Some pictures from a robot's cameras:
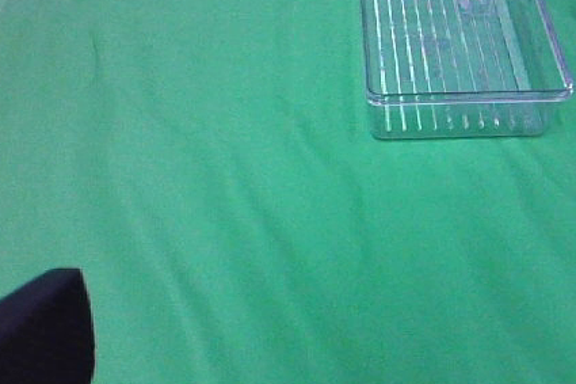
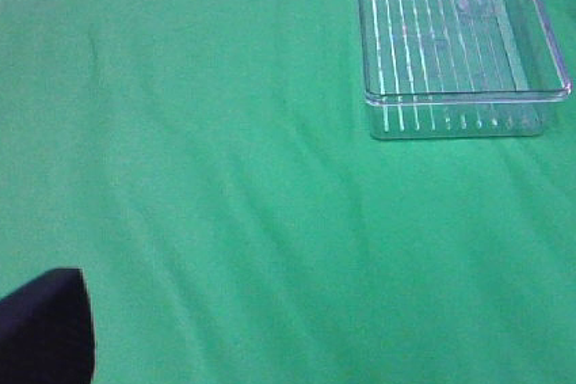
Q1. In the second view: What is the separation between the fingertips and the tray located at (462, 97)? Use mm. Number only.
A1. 321

